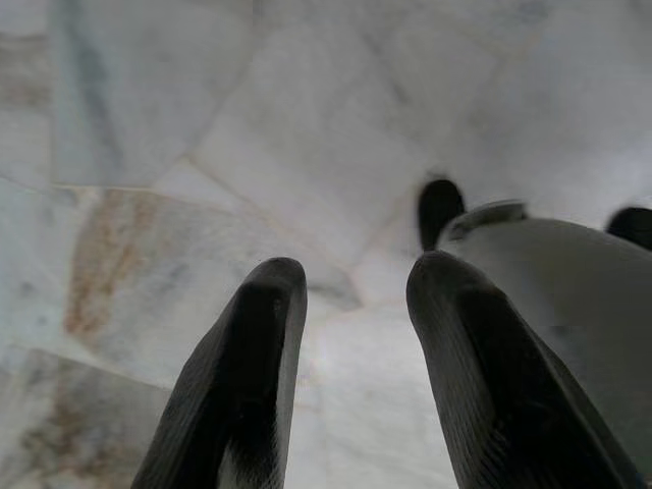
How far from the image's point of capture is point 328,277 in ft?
2.195

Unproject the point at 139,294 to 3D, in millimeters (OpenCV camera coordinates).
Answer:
(-329, 90, 720)

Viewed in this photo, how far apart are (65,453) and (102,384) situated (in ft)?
0.621

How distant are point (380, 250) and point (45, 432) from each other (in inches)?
30.05

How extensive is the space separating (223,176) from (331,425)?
0.453m

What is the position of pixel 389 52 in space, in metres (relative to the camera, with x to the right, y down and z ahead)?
(0.092, -0.286, 0.620)

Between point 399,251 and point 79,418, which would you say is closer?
point 399,251

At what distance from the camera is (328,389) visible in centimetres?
69.4

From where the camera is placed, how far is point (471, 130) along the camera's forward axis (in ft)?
2.026

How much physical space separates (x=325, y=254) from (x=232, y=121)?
0.257 metres

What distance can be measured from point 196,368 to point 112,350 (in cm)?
80.4

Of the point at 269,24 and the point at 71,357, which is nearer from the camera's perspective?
the point at 269,24

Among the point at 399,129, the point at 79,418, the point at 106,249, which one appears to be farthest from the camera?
the point at 79,418

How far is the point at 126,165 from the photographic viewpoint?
69.4 cm

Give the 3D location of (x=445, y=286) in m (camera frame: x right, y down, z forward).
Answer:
(0.023, 0.008, 0.080)

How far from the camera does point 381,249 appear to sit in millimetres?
653

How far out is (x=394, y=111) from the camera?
0.627m

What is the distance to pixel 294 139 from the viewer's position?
25.60 inches

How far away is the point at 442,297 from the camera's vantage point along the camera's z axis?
0.079 meters

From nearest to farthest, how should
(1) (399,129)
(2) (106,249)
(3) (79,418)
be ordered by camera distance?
(1) (399,129) < (2) (106,249) < (3) (79,418)

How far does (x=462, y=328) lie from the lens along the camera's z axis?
6.9 centimetres

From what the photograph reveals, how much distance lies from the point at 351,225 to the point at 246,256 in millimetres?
181

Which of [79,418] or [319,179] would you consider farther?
[79,418]
